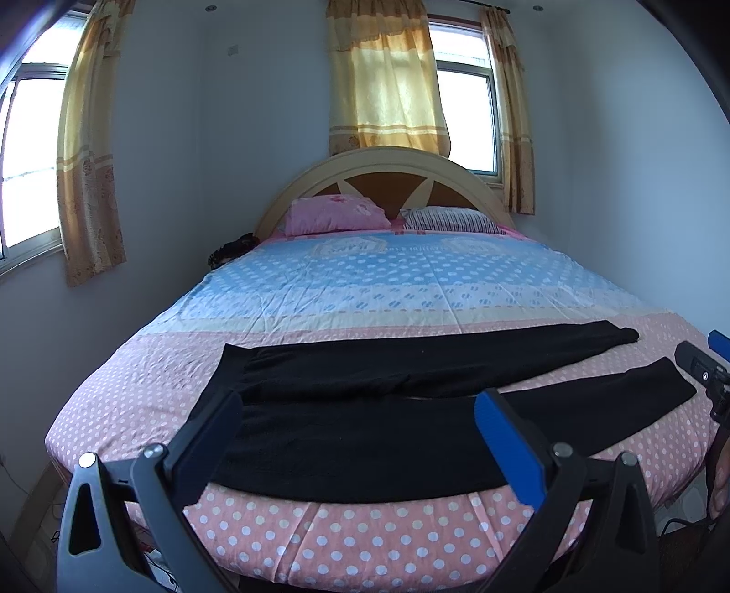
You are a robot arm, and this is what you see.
Question: What distance is pixel (386, 345) from the camera at? I need it in feet.
Answer: About 1.6 ft

Question: Measure the straight-line distance from pixel (193, 226) to pixel (386, 345). I need it in feet.
Answer: About 6.6 ft

Question: Let me know the depth of pixel (570, 221). I need it in feet.
Answer: About 5.9 ft

Question: Pixel (306, 301) vs pixel (445, 165), which is nearer the lens?
Answer: Pixel (306, 301)

Question: Tell me if pixel (502, 448) is beyond 0.1 ft from the camera.
Answer: Yep

Question: which one is more distant pixel (193, 226) or pixel (372, 239)
Answer: Pixel (193, 226)

